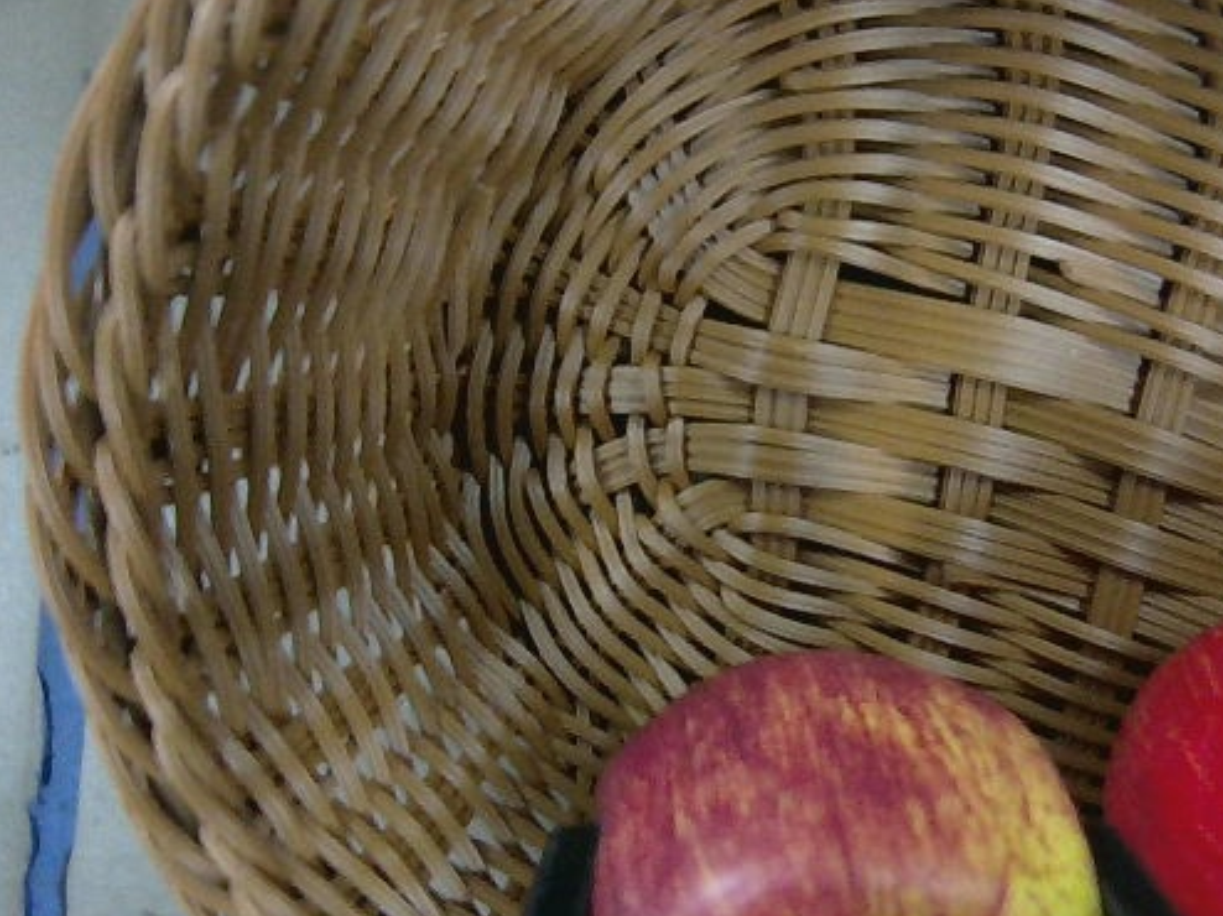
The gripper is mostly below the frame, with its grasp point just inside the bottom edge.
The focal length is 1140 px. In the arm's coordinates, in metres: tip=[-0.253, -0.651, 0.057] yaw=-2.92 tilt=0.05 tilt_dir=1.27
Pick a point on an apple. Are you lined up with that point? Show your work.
Apple: pixel (845, 875)
Going straight down, the gripper lands at: (835, 889)
Offset right in the image ≈ 0.000 m
Offset up in the image ≈ 0.017 m
Image right, in the arm's axes = (cos(yaw), sin(yaw)) = (cos(-2.92), sin(-2.92)) = (-0.976, -0.220)
Image up, in the arm's axes = (-sin(yaw), cos(yaw)) = (0.220, -0.976)
Move = offset right × image right + offset up × image up = 0.000 × (-0.976, -0.220) + 0.017 × (0.220, -0.976) = (0.004, -0.017) m
Target = tip + move = (-0.253, -0.651) + (0.004, -0.017) = (-0.249, -0.668) m
Distance to move = √(0.004² + (-0.017)²) = 0.017 m
Lined up (within 0.02 m)? 0.017 < 0.02, so yes
